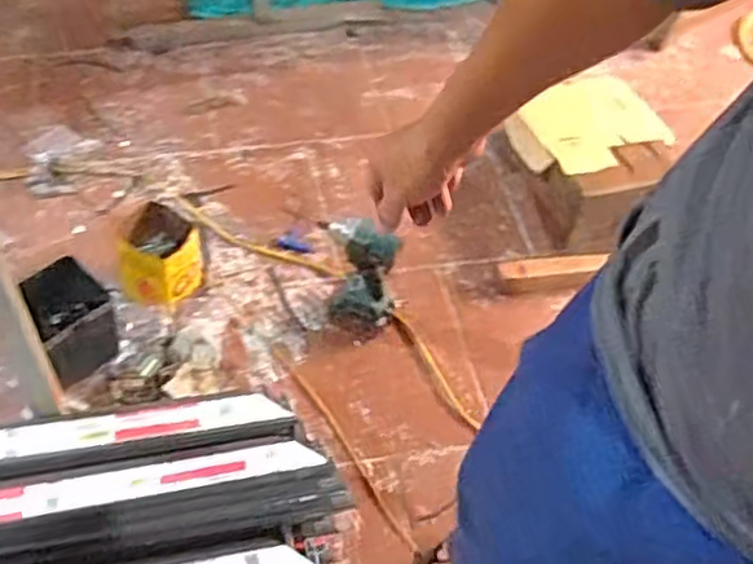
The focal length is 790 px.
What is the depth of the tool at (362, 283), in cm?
142.3
